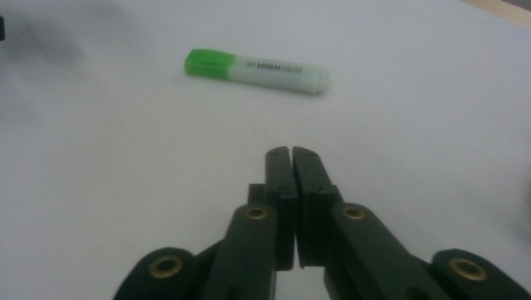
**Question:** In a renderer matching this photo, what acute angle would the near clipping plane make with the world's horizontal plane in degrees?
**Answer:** 35

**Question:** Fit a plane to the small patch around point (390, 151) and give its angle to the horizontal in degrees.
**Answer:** 0

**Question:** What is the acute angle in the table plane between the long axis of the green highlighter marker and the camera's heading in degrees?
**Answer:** 78

